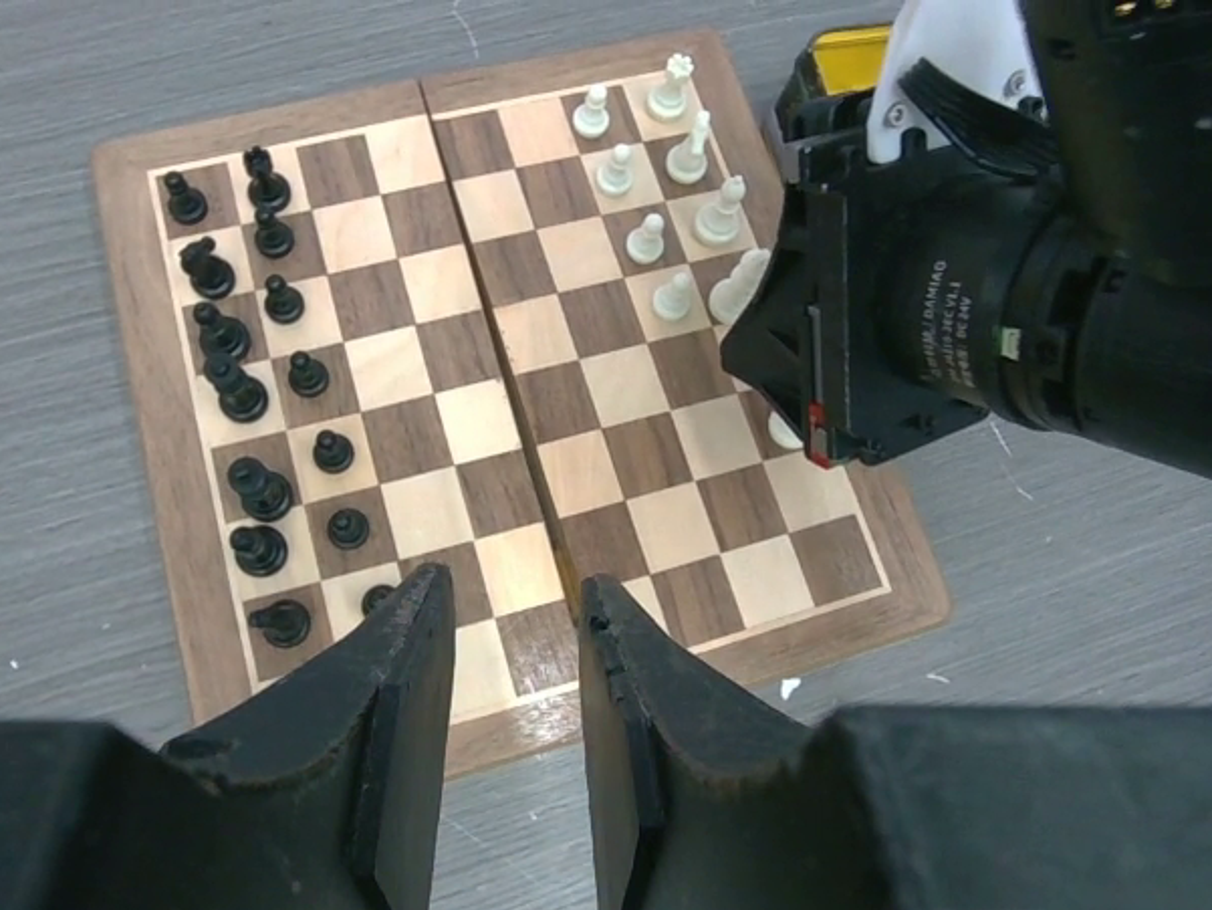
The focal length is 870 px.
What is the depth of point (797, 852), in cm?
3.9
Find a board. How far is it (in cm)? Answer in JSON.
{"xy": [571, 459], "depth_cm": 34.6}
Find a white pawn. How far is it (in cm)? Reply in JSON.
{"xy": [593, 109], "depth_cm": 37.3}
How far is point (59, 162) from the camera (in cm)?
38.8
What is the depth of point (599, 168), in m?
0.37
